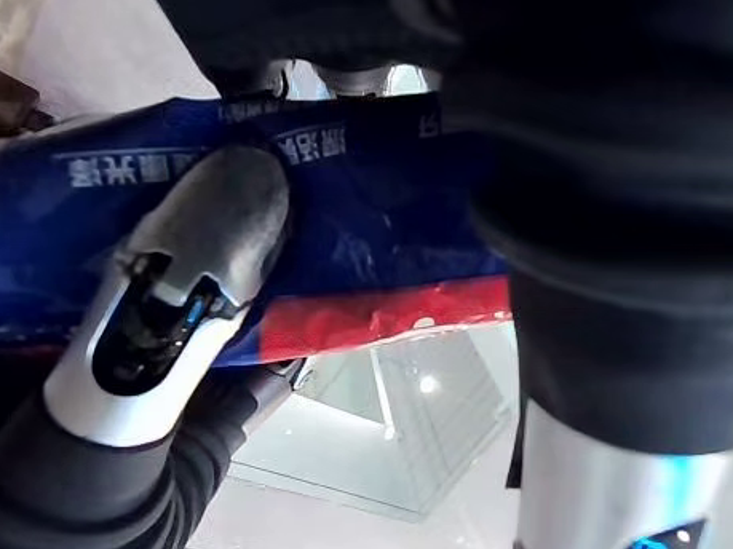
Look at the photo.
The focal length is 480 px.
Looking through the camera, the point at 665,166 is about 5.6 centimeters away.
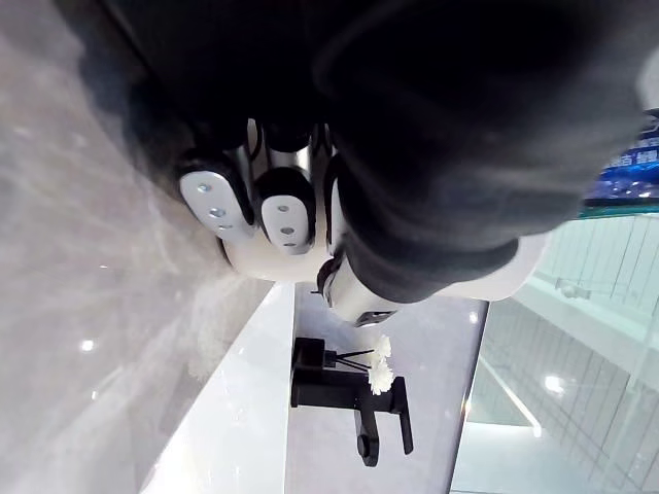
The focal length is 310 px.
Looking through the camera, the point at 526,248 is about 13.5 centimeters away.
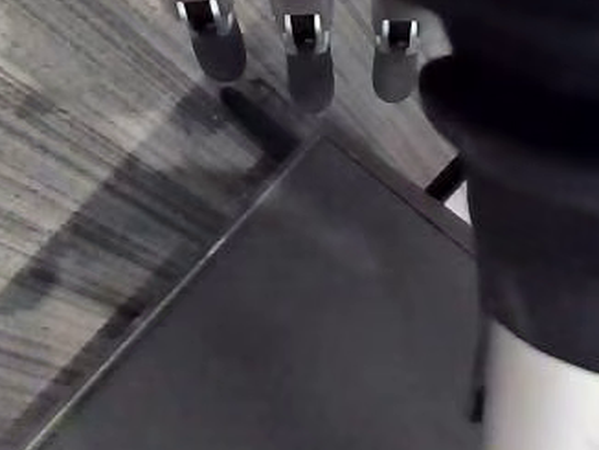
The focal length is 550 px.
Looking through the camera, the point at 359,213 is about 40.9 centimeters away.
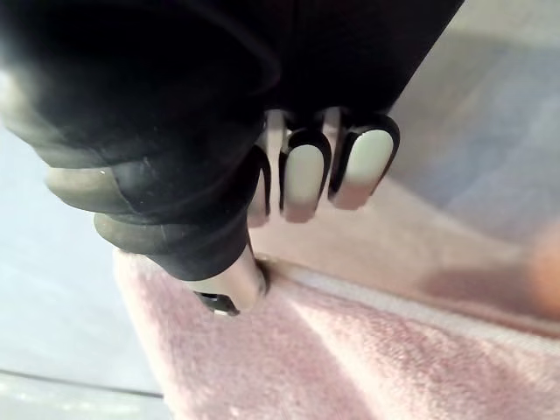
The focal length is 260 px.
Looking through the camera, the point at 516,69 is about 10.5 centimeters away.
